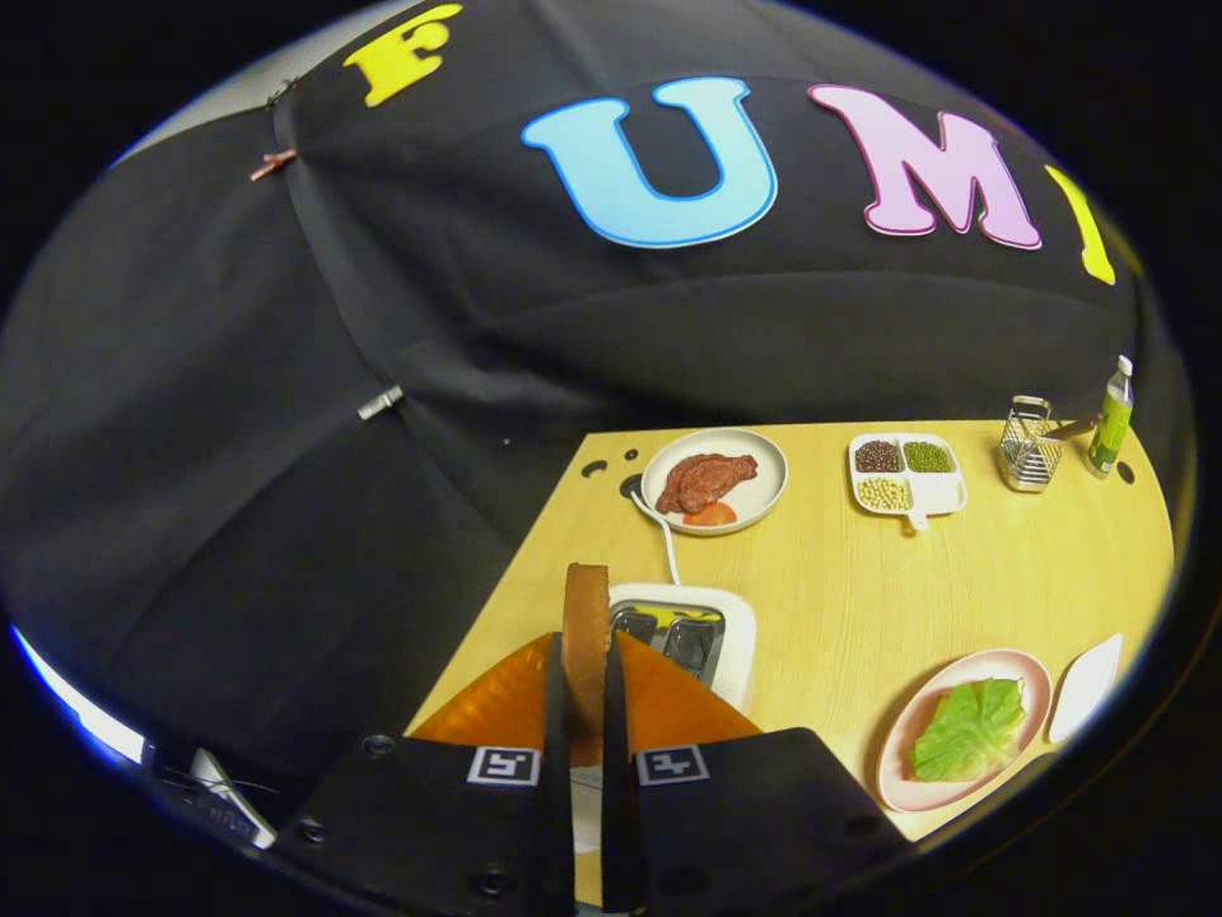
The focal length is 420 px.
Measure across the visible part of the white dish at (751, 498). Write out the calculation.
True span: about 19.8 cm
Edges: (642, 482), (786, 482)
Apparent span = 786 - 642 = 144 px
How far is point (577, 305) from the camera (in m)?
0.616
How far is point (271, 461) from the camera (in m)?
0.578
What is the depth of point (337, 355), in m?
0.689
